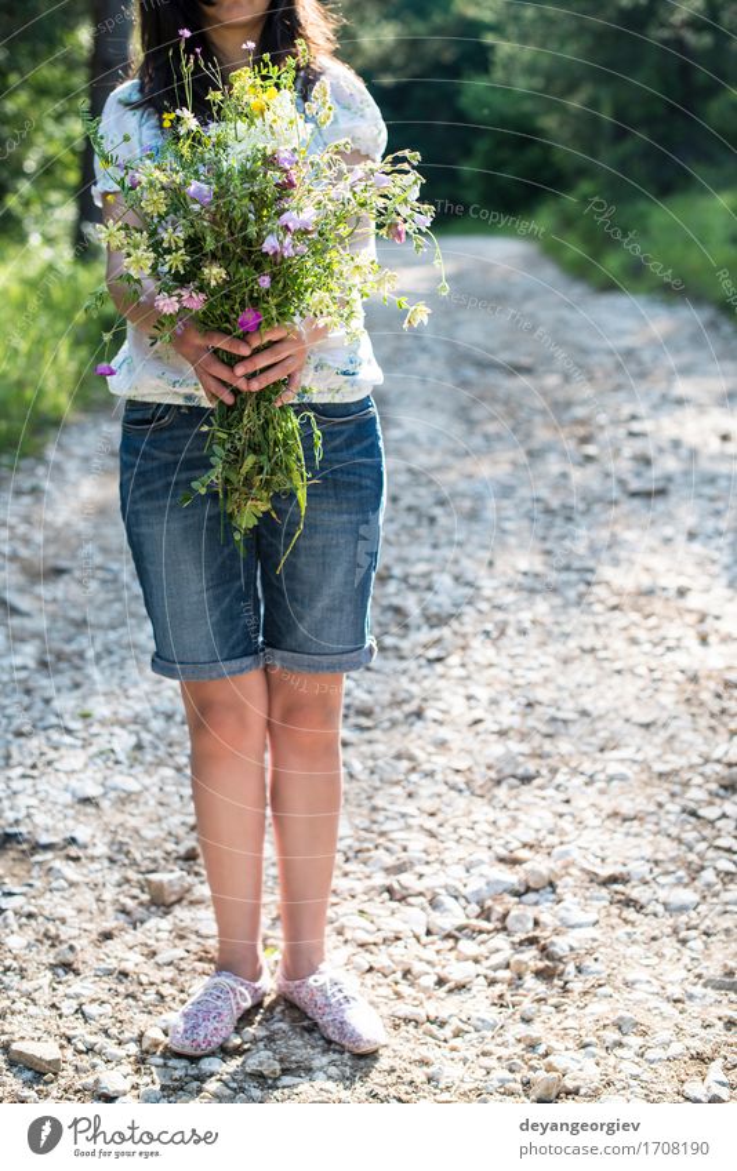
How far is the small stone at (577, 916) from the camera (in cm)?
299.5
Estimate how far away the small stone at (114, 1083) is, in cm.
243.6
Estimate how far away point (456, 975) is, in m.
2.84
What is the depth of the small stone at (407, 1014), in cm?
269.7
